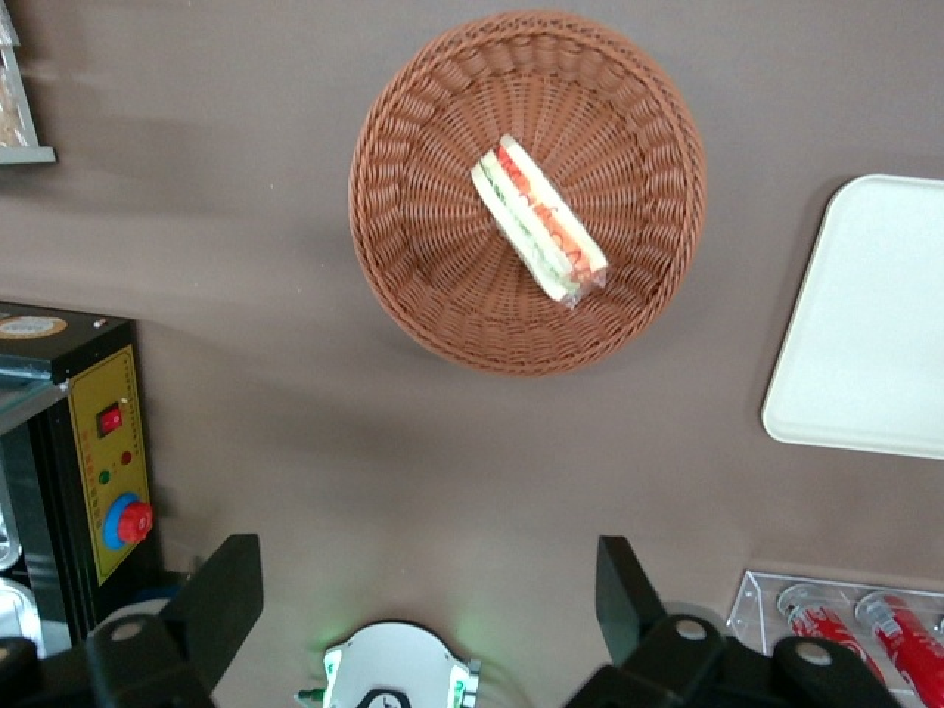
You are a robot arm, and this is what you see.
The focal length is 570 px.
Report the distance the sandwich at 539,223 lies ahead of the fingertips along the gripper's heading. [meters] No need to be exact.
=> 0.30
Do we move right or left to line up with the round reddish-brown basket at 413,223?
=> left
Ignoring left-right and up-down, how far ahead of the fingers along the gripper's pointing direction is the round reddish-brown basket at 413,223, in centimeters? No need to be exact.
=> 38
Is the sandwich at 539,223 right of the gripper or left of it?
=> right
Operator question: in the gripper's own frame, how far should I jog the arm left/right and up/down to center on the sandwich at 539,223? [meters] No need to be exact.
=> right 0.06, up 0.11
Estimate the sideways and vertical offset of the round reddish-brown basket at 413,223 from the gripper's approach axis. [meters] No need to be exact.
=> left 0.04, up 0.12
